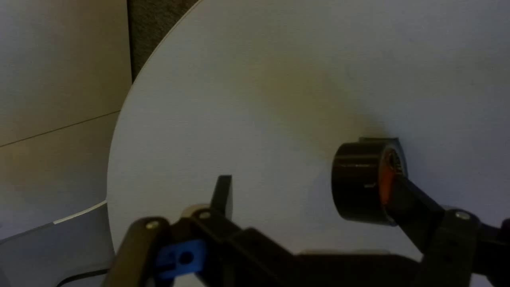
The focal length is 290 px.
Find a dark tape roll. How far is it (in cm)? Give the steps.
Location: (369, 160)
Endpoints: (364, 221), (372, 138)
Size in pixels = √((372 - 364)² + (221 - 138)²) = 83 px
Physical size ≈ 4.6 cm
Depth = focal length × physical size / size in pixels = 290 × 4.6 / 83 = 16.1 cm
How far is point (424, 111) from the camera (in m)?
0.160
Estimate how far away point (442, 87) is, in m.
0.151
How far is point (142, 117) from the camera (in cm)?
36.9
